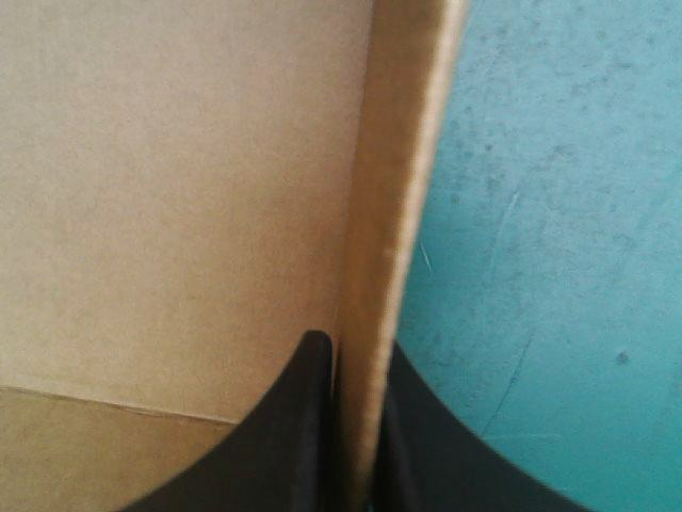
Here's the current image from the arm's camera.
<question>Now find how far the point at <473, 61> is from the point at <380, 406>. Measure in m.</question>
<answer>About 0.122 m</answer>
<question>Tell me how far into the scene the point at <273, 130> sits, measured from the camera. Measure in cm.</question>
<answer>About 15.3 cm</answer>
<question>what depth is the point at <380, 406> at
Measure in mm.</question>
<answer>About 88 mm</answer>
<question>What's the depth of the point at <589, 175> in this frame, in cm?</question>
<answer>About 17.2 cm</answer>
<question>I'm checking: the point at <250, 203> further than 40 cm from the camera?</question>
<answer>No</answer>
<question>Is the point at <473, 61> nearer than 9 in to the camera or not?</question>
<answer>Yes</answer>
